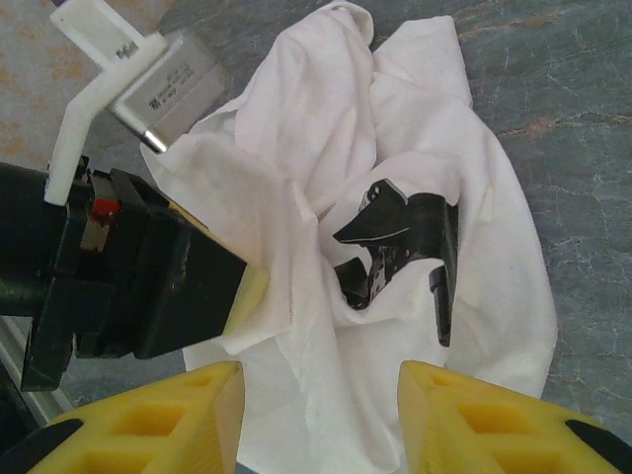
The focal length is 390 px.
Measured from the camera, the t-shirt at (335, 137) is 236 millimetres away.
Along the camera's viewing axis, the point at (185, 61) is 133 millimetres out.
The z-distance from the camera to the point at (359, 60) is 275 millimetres.
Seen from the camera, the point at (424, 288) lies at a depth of 184 millimetres.
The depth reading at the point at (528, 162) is 254 millimetres.
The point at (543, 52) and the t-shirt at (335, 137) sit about 178 millimetres from each other.
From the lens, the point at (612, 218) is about 221 millimetres away.
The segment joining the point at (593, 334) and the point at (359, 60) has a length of 224 millimetres.
